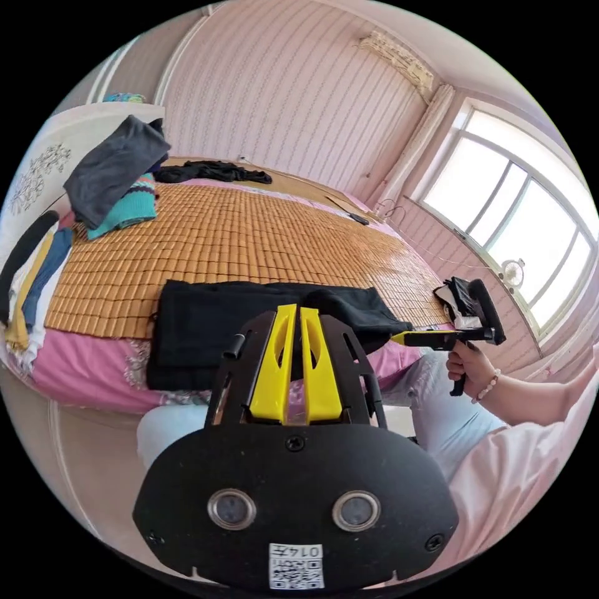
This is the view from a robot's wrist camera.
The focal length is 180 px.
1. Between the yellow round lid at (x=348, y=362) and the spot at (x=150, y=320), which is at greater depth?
I can't tell, because I don't see any yellow round lid.
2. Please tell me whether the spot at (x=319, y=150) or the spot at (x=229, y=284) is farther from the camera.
the spot at (x=319, y=150)
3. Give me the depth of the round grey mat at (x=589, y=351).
I don't see a round grey mat.
